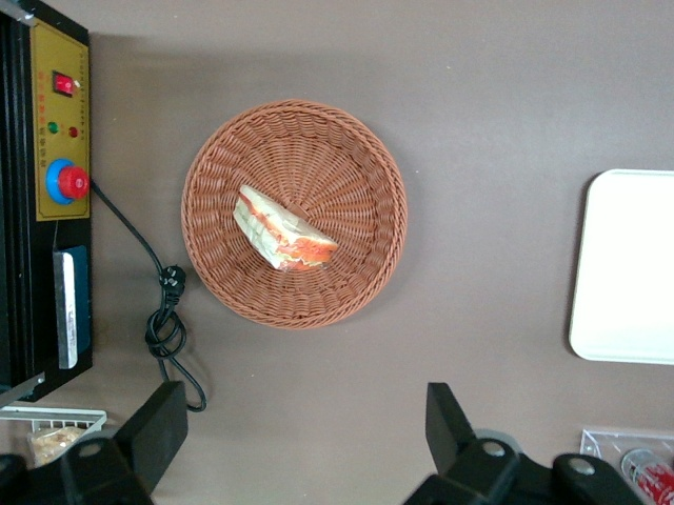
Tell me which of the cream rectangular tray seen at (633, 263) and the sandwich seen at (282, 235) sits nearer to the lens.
The sandwich
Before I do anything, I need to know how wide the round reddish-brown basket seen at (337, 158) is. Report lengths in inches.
Approx. 11.5in
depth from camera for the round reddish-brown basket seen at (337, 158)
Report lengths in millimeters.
Approx. 550mm
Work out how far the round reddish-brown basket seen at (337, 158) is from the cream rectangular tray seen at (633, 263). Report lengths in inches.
Approx. 17.0in
